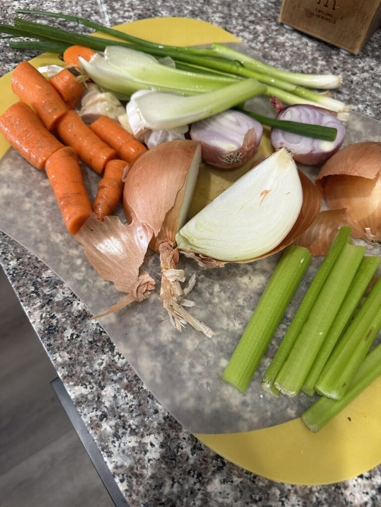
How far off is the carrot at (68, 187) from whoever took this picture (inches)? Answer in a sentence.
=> Measured from the camera, the carrot at (68, 187) is 13.8 in away.
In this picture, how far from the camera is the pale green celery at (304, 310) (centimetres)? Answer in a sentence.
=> In this image, the depth of the pale green celery at (304, 310) is roughly 32.2 cm.
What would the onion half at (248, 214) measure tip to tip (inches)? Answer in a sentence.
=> The maximum extent of the onion half at (248, 214) is roughly 3.3 in.
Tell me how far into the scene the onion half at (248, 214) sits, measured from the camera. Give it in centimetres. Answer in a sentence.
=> The onion half at (248, 214) lies at roughly 32.4 cm from the camera.
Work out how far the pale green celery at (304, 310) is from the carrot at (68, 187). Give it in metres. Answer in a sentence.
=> distance from the pale green celery at (304, 310) to the carrot at (68, 187) is roughly 0.177 m
